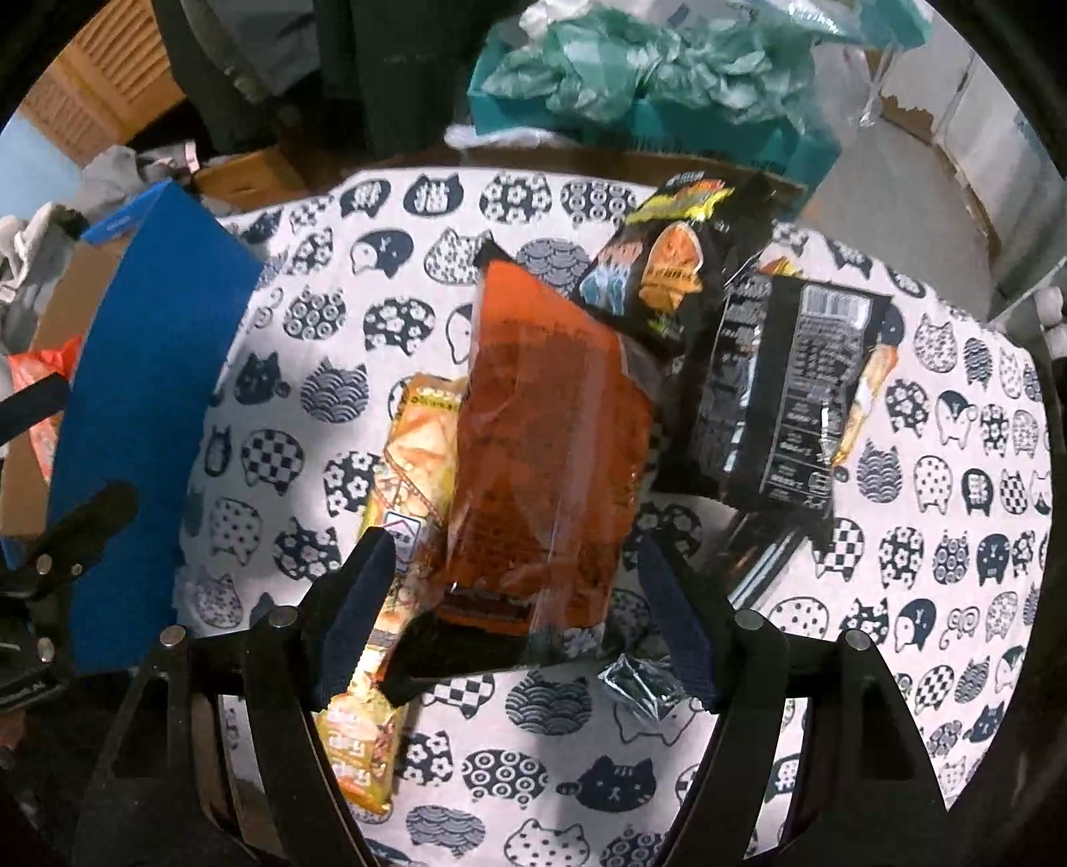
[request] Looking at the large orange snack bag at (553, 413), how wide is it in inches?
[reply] 2.3 in wide.
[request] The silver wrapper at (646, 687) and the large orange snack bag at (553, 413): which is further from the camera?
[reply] That would be the silver wrapper.
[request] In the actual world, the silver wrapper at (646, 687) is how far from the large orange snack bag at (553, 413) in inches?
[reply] Straight line: 5.0 in.
